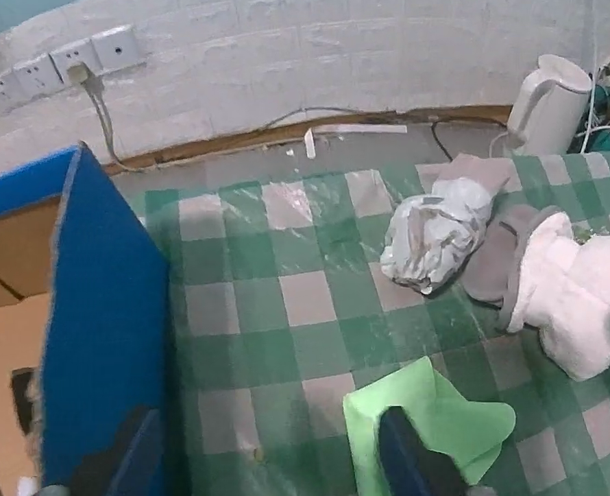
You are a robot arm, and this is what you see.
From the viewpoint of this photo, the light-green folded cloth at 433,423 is 21.6 cm away.
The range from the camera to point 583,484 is 19.4 cm.
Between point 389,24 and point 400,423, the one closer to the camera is point 400,423.
